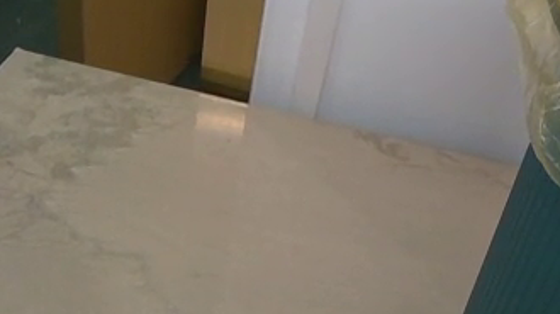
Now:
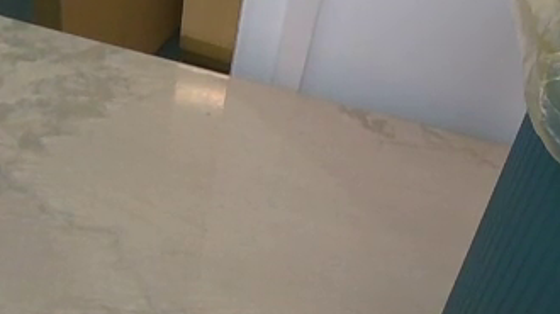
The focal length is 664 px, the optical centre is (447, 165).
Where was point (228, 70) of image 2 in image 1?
[247, 99]
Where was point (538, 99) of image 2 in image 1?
[538, 127]
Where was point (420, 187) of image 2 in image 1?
[434, 208]
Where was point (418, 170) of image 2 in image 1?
[432, 192]
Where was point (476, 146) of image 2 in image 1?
[488, 167]
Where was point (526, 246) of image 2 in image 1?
[534, 264]
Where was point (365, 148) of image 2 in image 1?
[380, 171]
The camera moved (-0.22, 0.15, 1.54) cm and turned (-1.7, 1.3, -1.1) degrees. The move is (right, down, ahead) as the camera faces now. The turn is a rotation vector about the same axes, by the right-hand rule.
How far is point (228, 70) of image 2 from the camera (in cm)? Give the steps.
Same point in image 1: (247, 99)
Lens distortion: small
With the camera's turn undone = (247, 99) rotated by (1.7, -1.3, 1.1) degrees = (231, 74)
Parallax in y = 74 − 70 = 4 px, too small to triangulate
Depth ≈ 59.9 cm
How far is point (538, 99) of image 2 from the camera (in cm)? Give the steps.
Same point in image 1: (538, 127)
Lens distortion: small
With the camera's turn undone = (538, 127) rotated by (1.7, -1.3, 1.1) degrees = (524, 109)
Parallax in x = 524 − 538 = -14 px
Pixels from centre = 524 − 447 = 77 px
Depth = (focal length × move right − pixels from centre × move ahead) / parallax = (664 × (-0.22) − 77 × 1.54) / (-14) = (-146.08 − 118.58) / (-14) = -264.66 / (-14) = 18.9 cm
